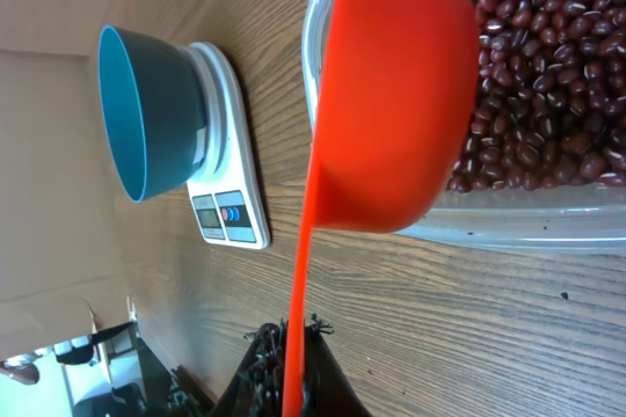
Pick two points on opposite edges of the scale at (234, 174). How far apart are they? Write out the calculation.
Real span ≈ 21.1 cm
Edges: (195, 43), (236, 247)
Span in the image = √((236 − 195)² + (247 − 43)²) = 208 px
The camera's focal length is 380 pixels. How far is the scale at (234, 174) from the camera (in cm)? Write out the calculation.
Depth = focal length × real span ÷ span in the image = 380 × 21.1 ÷ 208 = 38.5 cm
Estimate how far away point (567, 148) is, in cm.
12.5
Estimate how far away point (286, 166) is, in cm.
33.1
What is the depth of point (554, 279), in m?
0.17
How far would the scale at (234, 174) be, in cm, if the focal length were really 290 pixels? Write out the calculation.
Depth = focal length × real span ÷ span in the image = 290 × 21.1 ÷ 208 = 29.4 cm
